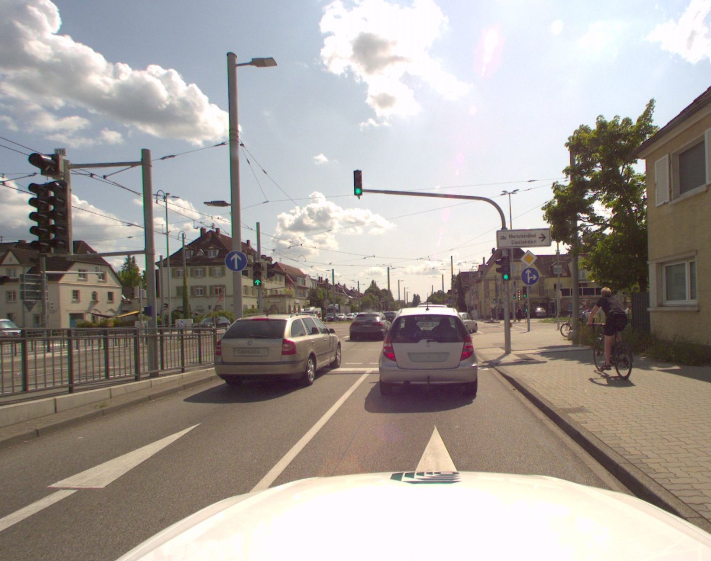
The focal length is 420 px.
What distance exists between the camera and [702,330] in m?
9.31

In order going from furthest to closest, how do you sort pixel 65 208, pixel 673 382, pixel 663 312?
pixel 663 312 > pixel 65 208 > pixel 673 382

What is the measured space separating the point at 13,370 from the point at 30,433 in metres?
0.97

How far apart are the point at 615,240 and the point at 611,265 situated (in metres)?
2.03

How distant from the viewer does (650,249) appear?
11625 mm

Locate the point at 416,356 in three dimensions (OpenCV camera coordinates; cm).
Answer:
(106, 126, 691)

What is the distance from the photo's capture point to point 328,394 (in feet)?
24.8

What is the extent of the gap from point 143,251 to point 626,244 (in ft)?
51.5

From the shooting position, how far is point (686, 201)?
10.0 metres

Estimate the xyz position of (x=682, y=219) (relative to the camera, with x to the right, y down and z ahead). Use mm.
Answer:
(8782, -1623, 10179)

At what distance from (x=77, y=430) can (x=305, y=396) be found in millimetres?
3065

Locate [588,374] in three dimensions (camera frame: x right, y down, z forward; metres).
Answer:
(4.64, 1.84, 7.60)

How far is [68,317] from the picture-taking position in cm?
6380

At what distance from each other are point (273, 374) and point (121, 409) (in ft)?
7.36

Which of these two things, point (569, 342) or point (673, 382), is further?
point (569, 342)

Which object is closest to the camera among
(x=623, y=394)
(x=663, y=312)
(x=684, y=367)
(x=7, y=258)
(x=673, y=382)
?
(x=623, y=394)

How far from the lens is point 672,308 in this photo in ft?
34.3

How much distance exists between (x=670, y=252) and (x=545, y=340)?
6934 mm

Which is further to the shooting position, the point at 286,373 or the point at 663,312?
the point at 663,312

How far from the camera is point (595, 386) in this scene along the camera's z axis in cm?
642

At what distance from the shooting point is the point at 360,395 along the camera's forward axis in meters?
7.30

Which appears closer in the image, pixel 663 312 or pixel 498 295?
pixel 663 312

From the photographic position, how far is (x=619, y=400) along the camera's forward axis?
5.47 metres
